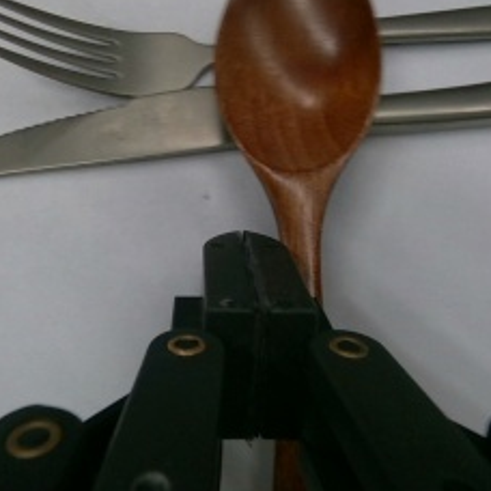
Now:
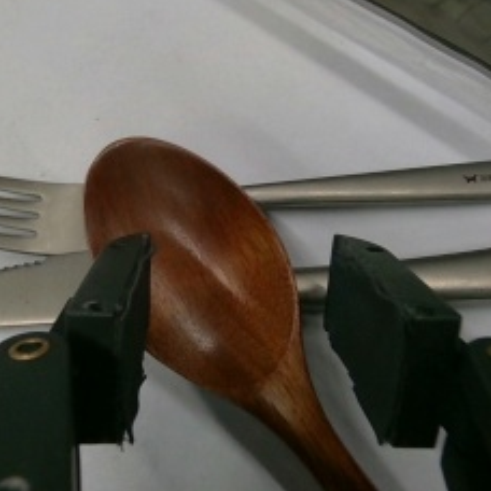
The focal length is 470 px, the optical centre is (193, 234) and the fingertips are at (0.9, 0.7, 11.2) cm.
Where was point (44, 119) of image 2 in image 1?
out of view
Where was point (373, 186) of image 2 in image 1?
[444, 24]
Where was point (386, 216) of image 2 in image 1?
[453, 50]
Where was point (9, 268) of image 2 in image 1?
[96, 109]
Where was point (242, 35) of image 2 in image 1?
out of view
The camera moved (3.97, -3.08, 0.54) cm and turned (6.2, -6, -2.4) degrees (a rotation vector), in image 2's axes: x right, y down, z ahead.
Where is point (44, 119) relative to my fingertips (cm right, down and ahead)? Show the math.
Same point in image 1: out of view, so can't triangulate
Estimated depth ≈ 15.6 cm
Right of the camera = (x - centre x) · depth / focal length = (44 - 193) · 15.6 / 470 = -4.9 cm
Down from the camera = (y - centre y) · depth / focal length = (119 - 234) · 15.6 / 470 = -3.8 cm
From the fingertips = (right, down, depth) - fingertips = (-4.9, -3.8, 15.6) - (0.9, 0.7, 11.2) = (-5.8, -4.5, 4.4) cm
Between the fingers? no
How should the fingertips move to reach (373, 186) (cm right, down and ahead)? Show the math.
Same point in image 1: (444, 24)
Lens distortion: small
Without the rotation = (444, 24) rotated by (-6.2, 6, 2.4) degrees = (507, 83)
Disparity in x = 507 - 373 = 134 px
Pixels from centre = 507 - 193 = 314 px
Depth = (focal length · move right - pixels from centre · move ahead) / disparity = (470 · 3.97 - 314 · 0.54) / 134 = (1865.9 - 169.56) / 134 = 1696.34 / 134 = 12.7 cm
Right of the camera = (x - centre x) · depth / focal length = (373 - 193) · 12.7 / 470 = 4.9 cm
Down from the camera = (y - centre y) · depth / focal length = (186 - 234) · 12.7 / 470 = -1.3 cm
From the fingertips = (right, down, depth) - fingertips = (4.9, -1.3, 12.7) - (0.9, 0.7, 11.2) = (4.0, -2.0, 1.5) cm
Between the fingers? no
